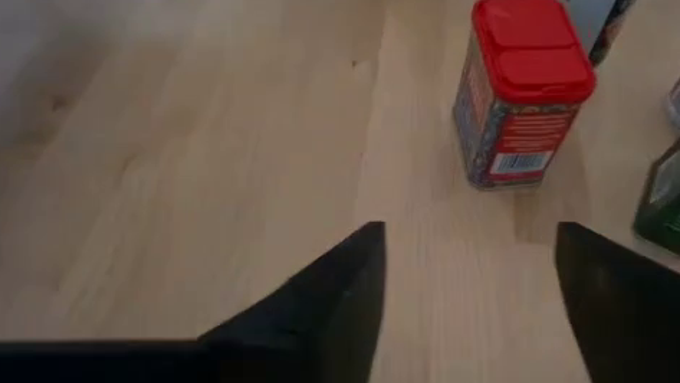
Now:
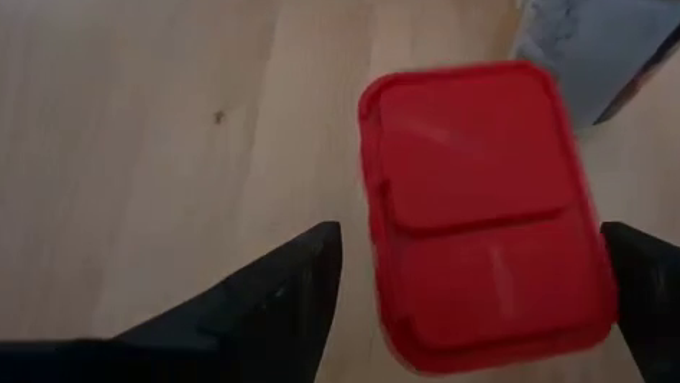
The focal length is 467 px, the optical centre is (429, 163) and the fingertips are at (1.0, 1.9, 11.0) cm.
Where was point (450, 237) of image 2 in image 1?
[519, 51]
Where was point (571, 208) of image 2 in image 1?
[573, 45]
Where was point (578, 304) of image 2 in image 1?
[577, 76]
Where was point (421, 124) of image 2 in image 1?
[505, 10]
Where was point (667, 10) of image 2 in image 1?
out of view
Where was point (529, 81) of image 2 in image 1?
[552, 3]
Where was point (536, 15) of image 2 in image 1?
out of view
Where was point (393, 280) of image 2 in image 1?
[495, 63]
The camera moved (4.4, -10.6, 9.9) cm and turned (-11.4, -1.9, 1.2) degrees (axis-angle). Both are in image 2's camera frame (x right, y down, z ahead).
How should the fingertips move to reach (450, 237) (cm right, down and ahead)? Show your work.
In image 1: (519, 51)
Lens distortion: small
With the camera's turn undone = (519, 51) rotated by (11.4, 1.9, -1.2) degrees = (539, -57)
Parallax in y = -57 - 237 = -294 px
Pixels from centre = -57 - 163 = -220 px
Depth = (focal length * move down - pixels from centre * move ahead) / parallax = (467 * (-10.6) - (-220) * 9.9) / (-294) = (-4950.2 - (-2178)) / (-294) = -2772.2 / (-294) = 9.4 cm
Right of the camera = (x - centre x) * depth / focal length = (450 - 429) * 9.4 / 467 = 0.4 cm
Down from the camera = (y - centre y) * depth / focal length = (237 - 163) * 9.4 / 467 = 1.5 cm
Offset = (right, down, depth) - fingertips = (0.4, 1.5, 9.4) - (1.0, 1.9, 11.0) = (-0.6, -0.4, -1.6) cm
Between the fingers? yes
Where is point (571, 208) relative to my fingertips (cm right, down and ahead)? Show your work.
In image 1: (573, 45)
Lens distortion: small
With the camera's turn undone = (573, 45) rotated by (11.4, 1.9, -1.2) degrees = (598, -66)
Parallax in y = -66 - 208 = -274 px
Pixels from centre = -66 - 163 = -229 px
Depth = (focal length * move down - pixels from centre * move ahead) / parallax = (467 * (-10.6) - (-229) * 9.9) / (-274) = (-4950.2 - (-2267.1)) / (-274) = -2683.1 / (-274) = 9.8 cm
Right of the camera = (x - centre x) * depth / focal length = (571 - 429) * 9.8 / 467 = 3.0 cm
Down from the camera = (y - centre y) * depth / focal length = (208 - 163) * 9.8 / 467 = 0.9 cm
Offset = (right, down, depth) - fingertips = (3.0, 0.9, 9.8) - (1.0, 1.9, 11.0) = (2.0, -1.0, -1.2) cm
Between the fingers? maybe
